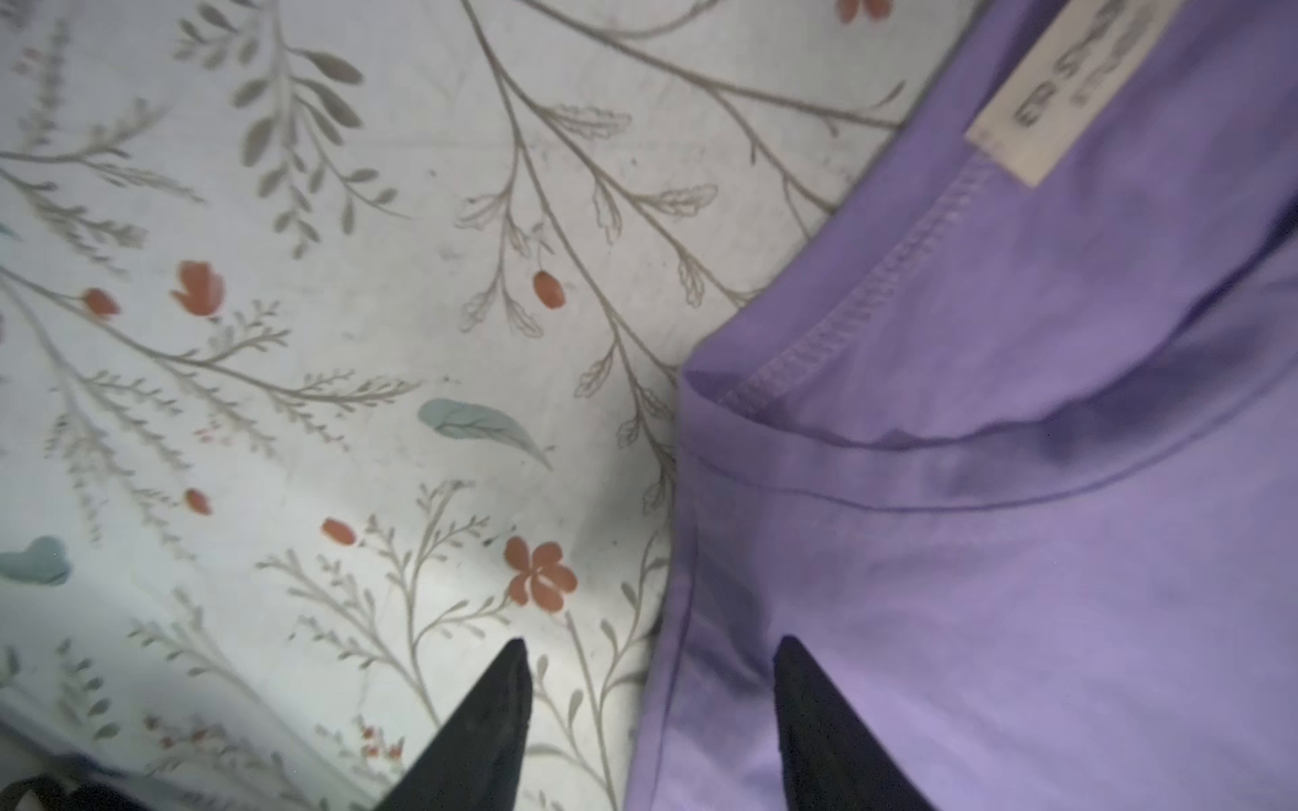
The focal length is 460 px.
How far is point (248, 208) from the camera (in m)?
0.10
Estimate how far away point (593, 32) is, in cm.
8.8
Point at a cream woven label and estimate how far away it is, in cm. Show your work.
Pixel: (1102, 35)
Edge pixels: (1038, 40), (1111, 98)
Apparent size = √((1111 - 1038)² + (98 - 40)²) = 93 px
Physical size ≈ 1.7 cm
Depth = focal length × physical size / apparent size = 460 × 1.7 / 93 = 8.4 cm
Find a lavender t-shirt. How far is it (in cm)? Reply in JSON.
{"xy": [989, 424], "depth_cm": 9.7}
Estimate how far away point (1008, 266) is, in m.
0.09
